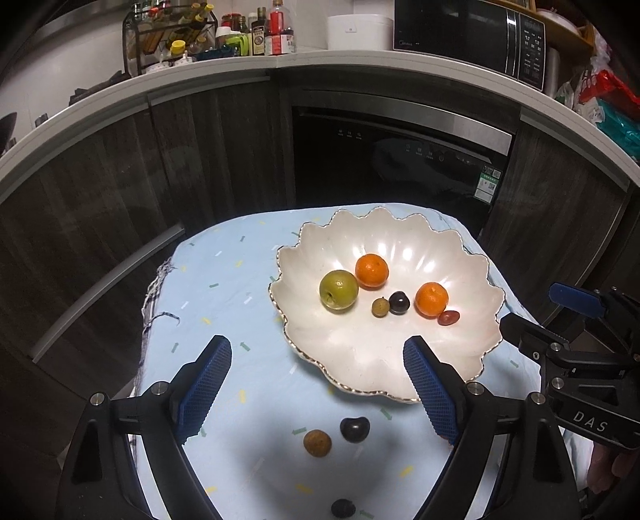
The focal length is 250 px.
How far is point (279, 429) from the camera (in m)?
0.21
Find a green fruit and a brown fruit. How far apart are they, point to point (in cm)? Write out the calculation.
Green fruit: at (338, 288), depth ≈ 28.1 cm
Brown fruit: at (317, 442), depth ≈ 18.2 cm
Offset in the image plane ≈ 13.6 cm
Depth offset = 28.1 - 18.2 = 9.9 cm
Distance = √(offset in the image plane² + depth offset²) = √(13.6² + 9.9²) = 16.8 cm
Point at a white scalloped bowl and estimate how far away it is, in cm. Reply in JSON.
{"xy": [352, 360], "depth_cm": 25.5}
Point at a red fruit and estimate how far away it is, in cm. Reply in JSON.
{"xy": [447, 317], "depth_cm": 27.5}
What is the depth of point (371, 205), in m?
0.49
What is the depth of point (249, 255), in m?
0.39
